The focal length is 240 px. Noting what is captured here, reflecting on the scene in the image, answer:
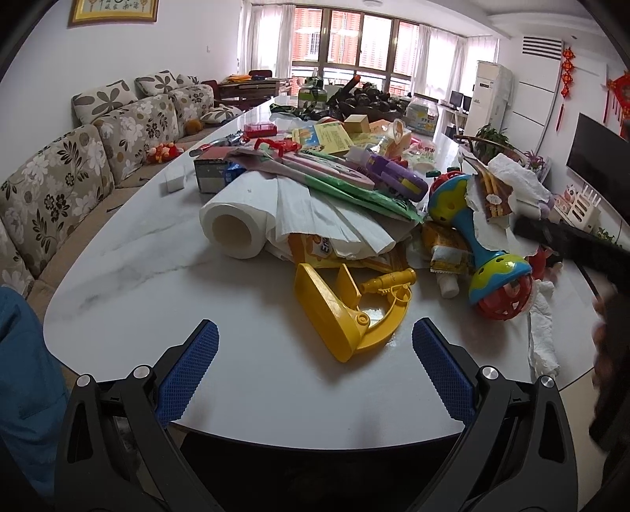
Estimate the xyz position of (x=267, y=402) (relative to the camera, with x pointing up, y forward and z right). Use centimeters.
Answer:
(-8.5, 12.0, -2.8)

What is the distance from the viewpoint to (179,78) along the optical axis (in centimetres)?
149.7

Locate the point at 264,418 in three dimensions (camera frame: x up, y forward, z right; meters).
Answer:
(-0.092, 0.112, -0.029)

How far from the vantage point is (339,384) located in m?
0.132

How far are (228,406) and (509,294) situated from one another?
208mm

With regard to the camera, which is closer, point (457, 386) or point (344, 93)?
point (457, 386)

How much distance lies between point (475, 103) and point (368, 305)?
3.943 meters

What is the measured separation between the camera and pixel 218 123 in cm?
184.3

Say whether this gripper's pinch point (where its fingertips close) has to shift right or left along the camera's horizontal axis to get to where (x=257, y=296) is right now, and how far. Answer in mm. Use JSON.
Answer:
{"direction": "left", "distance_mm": 44}

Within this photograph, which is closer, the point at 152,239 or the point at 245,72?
the point at 152,239

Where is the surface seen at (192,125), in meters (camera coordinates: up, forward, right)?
(1.133, 1.683, -1.077)

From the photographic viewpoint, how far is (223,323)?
0.514 ft

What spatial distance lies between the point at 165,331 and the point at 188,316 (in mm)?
22

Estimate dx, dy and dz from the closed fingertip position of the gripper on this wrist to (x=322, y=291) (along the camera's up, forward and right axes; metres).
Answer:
(0.013, 0.018, 0.004)

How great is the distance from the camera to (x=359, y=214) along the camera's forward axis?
197mm

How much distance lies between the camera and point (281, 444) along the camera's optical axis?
4.02 inches

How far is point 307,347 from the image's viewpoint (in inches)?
5.92

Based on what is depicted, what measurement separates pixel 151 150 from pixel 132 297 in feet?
5.104

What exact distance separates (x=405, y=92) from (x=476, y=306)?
4.958m

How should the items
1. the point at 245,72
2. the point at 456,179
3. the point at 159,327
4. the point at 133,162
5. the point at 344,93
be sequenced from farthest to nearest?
the point at 245,72, the point at 133,162, the point at 344,93, the point at 456,179, the point at 159,327

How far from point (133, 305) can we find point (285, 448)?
6.22 inches

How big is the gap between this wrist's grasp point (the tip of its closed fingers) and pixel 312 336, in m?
0.032

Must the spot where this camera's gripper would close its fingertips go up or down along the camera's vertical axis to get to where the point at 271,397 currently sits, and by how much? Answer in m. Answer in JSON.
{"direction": "down", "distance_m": 0.048}

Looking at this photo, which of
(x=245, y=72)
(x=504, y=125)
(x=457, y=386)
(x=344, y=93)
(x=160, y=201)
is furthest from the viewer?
(x=245, y=72)

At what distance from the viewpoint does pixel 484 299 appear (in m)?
0.156

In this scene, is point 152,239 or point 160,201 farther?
point 160,201

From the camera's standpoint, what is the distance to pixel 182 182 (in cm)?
28.7
